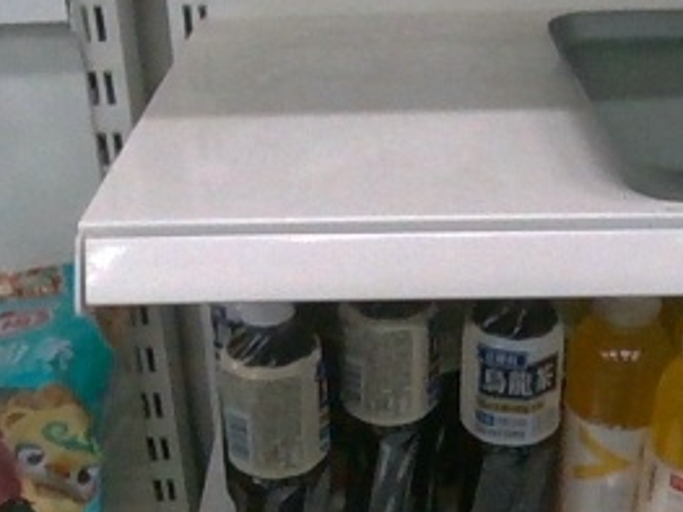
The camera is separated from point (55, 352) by 75.0 centimetres.
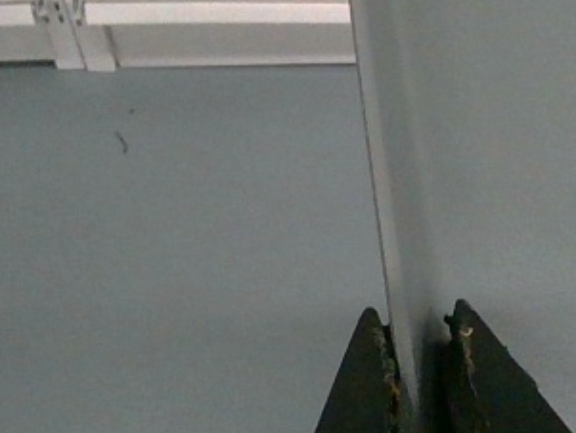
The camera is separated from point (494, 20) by 12.9 centimetres.
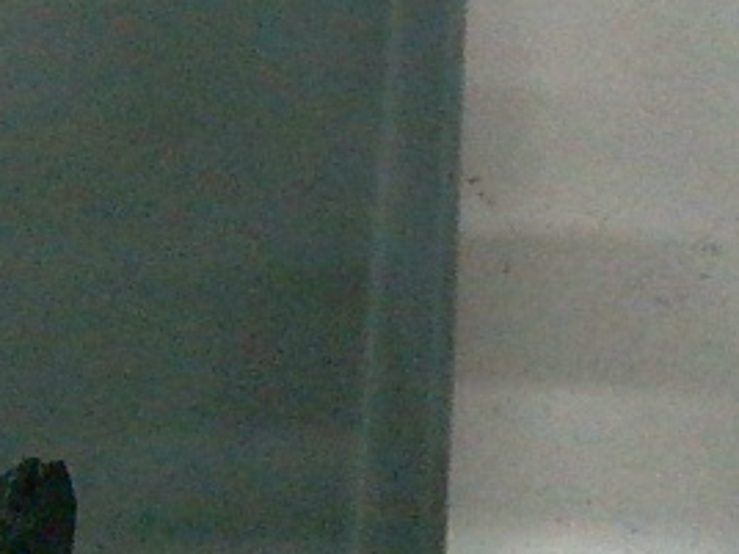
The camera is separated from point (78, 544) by 9.4 centimetres.
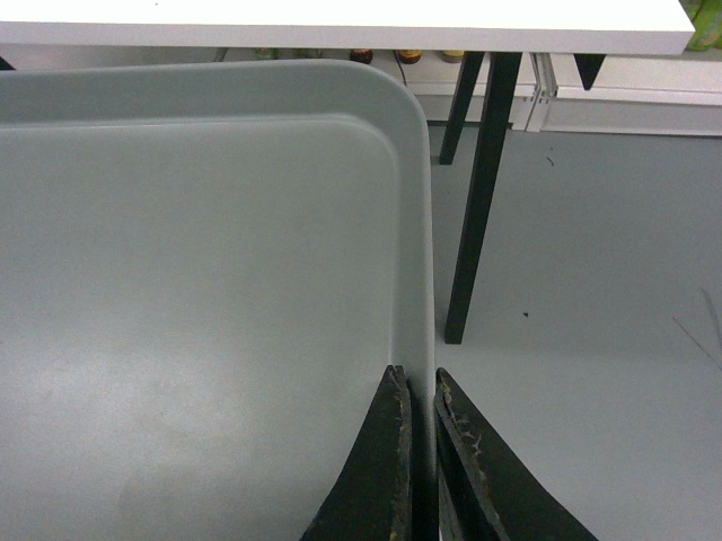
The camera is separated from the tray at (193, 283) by 12.2 centimetres.
